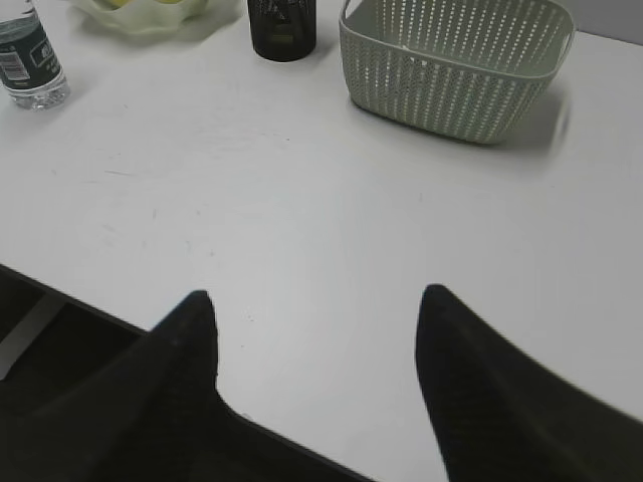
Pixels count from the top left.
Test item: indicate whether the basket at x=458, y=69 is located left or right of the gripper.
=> I'm going with right.
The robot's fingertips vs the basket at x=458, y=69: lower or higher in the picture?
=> The robot's fingertips are lower in the picture.
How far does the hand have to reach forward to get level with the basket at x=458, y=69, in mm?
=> Around 335 millimetres to go.
